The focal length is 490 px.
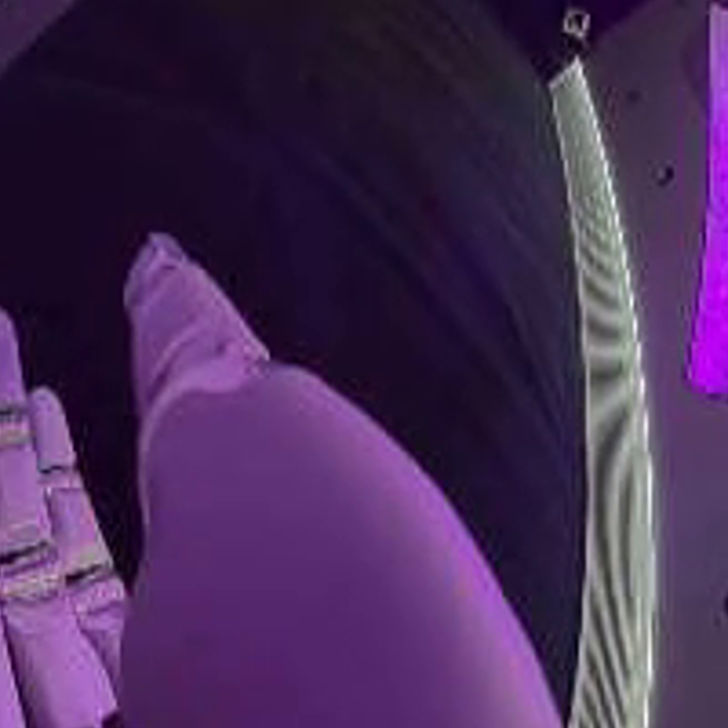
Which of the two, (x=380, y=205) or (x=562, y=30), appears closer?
(x=380, y=205)

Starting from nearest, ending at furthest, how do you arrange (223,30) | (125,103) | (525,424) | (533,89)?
(125,103) → (223,30) → (525,424) → (533,89)

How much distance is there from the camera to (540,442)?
1491mm

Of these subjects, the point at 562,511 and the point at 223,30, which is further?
the point at 562,511

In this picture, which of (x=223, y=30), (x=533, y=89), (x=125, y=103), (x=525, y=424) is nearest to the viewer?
(x=125, y=103)

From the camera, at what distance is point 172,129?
0.88m

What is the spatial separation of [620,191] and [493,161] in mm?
797

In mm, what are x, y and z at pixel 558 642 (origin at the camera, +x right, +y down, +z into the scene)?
(601, 608, 1328)

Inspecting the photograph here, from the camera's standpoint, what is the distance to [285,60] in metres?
1.20

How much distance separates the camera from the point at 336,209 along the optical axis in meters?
1.14

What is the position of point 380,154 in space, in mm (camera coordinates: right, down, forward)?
(60, -453, 1335)

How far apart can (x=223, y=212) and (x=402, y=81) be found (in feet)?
3.04

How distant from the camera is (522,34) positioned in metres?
2.84

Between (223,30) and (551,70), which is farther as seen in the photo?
(551,70)

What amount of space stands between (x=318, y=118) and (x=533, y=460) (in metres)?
0.95

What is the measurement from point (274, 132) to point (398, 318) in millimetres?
439

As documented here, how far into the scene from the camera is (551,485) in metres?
1.48

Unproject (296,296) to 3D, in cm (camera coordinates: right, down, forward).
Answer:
(-13.0, -10.7, 97.4)

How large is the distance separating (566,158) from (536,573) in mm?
1868

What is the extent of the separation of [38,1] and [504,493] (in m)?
1.26

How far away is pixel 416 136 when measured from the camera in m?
1.51

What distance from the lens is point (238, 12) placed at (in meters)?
1.14

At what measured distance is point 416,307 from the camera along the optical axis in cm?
123.4
